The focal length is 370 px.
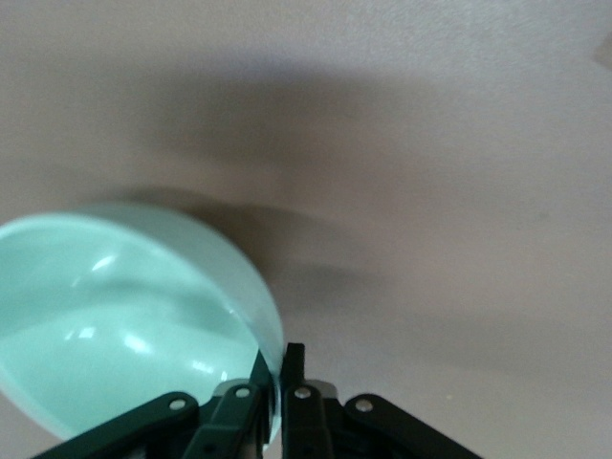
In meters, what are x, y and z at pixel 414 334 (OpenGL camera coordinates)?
(0.058, -0.056, -0.201)

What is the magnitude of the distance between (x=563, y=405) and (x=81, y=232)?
27.4 centimetres

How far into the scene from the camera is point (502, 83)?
5.62 inches

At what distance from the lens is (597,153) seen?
0.15 meters

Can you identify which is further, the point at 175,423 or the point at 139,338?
the point at 139,338

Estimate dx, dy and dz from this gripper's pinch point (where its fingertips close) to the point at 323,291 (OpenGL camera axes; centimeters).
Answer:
(1.9, 2.8, -3.1)

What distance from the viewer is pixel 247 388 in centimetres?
11.9

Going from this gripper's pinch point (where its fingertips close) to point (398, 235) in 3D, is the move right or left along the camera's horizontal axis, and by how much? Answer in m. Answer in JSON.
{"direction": "right", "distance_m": 0.054}

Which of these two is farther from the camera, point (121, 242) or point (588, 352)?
point (588, 352)

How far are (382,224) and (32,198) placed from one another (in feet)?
0.58

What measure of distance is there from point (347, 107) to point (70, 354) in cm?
17.2

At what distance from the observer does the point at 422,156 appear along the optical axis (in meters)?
0.16

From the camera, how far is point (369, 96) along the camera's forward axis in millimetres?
150

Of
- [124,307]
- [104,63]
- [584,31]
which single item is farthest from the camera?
[124,307]

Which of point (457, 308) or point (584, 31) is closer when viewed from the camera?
point (584, 31)

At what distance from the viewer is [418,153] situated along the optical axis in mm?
158

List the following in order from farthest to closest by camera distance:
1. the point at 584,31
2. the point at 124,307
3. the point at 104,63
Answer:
the point at 124,307 > the point at 104,63 > the point at 584,31

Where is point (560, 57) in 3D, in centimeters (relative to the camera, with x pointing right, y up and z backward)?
(9.4, 6.5, -13.7)

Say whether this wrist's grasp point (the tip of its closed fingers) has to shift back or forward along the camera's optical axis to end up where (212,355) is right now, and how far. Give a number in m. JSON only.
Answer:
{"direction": "forward", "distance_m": 0.028}

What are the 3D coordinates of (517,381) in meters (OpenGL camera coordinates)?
(0.119, -0.085, -0.209)

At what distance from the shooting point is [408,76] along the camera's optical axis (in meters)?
0.14

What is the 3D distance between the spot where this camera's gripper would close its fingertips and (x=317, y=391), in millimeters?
48

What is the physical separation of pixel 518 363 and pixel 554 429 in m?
0.06

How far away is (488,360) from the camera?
0.670 ft

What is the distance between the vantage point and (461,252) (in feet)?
0.58

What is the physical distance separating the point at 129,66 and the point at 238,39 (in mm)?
49

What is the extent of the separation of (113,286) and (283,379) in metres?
0.10
